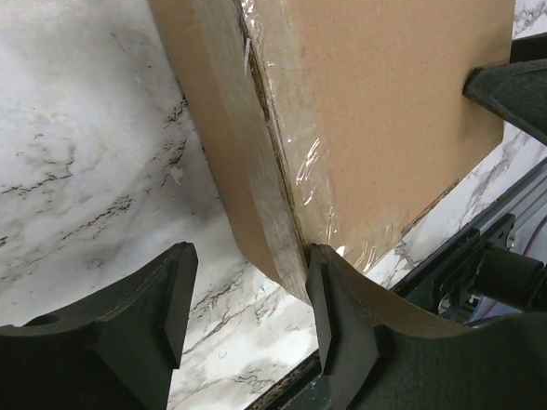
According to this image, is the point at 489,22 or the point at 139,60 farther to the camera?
the point at 489,22

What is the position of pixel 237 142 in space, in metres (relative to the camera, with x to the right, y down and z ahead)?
(-0.014, -0.024, 0.138)

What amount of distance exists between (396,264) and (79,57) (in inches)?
11.54

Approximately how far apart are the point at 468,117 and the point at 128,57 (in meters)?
0.178

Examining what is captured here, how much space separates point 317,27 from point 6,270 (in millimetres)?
142

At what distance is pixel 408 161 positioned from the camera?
0.175 metres

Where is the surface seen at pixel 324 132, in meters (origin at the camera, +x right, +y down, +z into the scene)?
(0.018, -0.026, 0.132)

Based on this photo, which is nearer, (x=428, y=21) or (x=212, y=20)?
(x=212, y=20)

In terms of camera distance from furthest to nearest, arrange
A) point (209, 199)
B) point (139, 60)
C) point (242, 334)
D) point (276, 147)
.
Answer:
point (242, 334), point (209, 199), point (139, 60), point (276, 147)

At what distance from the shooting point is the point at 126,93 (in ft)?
0.476

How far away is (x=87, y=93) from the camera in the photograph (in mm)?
136

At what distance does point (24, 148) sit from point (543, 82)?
0.231 m

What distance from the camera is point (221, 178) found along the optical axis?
0.171 metres

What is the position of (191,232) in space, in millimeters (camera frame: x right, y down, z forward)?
(-41, 14, 182)

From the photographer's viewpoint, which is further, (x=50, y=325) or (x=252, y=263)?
(x=252, y=263)

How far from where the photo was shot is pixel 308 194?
13.4 cm

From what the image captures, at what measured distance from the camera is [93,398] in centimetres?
6.5

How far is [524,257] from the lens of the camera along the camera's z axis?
0.421 m

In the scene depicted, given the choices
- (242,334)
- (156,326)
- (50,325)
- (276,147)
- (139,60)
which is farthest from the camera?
(242,334)

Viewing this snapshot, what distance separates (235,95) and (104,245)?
0.088 metres

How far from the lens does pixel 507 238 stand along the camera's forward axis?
507mm

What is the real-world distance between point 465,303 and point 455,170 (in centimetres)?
31.5

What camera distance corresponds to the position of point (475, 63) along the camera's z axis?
19.5 cm
